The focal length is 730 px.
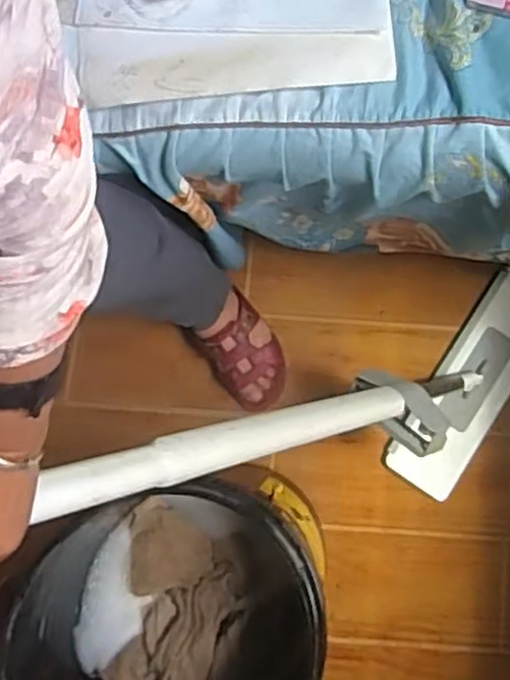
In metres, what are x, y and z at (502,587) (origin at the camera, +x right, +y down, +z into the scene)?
(0.370, 0.359, 1.093)

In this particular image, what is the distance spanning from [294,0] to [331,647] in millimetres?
914

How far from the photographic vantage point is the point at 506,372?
3.558ft

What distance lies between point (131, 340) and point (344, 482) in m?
0.397

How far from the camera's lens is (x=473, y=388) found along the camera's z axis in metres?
1.084

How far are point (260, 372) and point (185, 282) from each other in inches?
11.31

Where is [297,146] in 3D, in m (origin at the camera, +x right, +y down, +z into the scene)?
(0.042, -0.189, 0.685)

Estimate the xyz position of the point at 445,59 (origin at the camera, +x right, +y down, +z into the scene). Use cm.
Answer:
(17.7, -26.3, 63.0)

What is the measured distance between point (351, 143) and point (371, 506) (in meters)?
0.648

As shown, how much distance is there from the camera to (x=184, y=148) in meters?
0.709

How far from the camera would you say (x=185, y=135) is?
69.9 centimetres

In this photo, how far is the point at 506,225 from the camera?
27.21 inches

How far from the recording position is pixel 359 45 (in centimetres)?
64.3

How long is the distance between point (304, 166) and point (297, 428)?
0.257m

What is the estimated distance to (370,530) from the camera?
1.141 m

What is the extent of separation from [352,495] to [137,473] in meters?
0.608

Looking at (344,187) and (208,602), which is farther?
(208,602)

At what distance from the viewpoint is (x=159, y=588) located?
101.1 cm

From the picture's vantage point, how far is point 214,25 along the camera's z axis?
2.225ft
